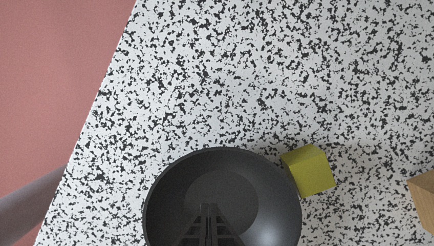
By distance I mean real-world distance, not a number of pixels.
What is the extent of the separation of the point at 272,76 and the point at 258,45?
31 millimetres

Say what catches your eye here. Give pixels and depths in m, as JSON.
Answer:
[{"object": "block", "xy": [308, 170], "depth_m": 0.203}, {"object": "bowl", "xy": [235, 192], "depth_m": 0.236}]

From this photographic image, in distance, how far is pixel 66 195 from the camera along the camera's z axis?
240 millimetres

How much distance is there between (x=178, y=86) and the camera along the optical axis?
223mm

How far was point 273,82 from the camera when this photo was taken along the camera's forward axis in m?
0.223

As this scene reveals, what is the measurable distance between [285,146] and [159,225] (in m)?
0.141

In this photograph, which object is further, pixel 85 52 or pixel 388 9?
pixel 85 52

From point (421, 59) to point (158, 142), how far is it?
257 millimetres

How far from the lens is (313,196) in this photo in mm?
242

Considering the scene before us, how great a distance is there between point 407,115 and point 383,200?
8.9 centimetres

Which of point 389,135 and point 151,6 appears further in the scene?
point 389,135

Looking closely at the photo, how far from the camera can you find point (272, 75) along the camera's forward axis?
8.74 inches

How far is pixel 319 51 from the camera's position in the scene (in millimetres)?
219

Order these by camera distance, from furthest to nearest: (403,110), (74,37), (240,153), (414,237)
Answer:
(74,37) → (414,237) → (403,110) → (240,153)

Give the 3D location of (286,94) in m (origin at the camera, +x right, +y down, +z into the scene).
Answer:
(0.065, -0.026, 0.225)

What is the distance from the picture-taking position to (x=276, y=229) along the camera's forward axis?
0.746 ft

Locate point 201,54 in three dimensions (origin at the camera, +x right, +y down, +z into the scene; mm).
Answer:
(-15, -62, 219)

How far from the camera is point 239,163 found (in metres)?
0.223
